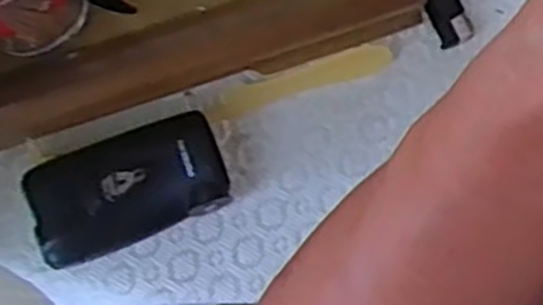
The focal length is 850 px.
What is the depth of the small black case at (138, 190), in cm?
39.4
